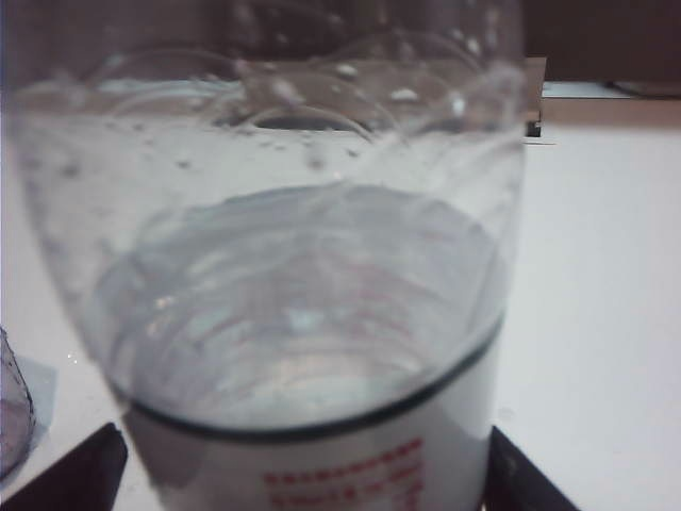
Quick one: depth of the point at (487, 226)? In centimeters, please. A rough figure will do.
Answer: about 35 centimeters
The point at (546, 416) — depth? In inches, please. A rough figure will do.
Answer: about 8 inches
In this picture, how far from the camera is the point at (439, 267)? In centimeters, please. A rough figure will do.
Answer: about 31 centimeters
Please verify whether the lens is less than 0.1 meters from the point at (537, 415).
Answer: no
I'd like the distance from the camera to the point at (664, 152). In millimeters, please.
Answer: about 423 millimeters
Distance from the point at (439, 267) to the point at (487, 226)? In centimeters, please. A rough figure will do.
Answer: about 6 centimeters
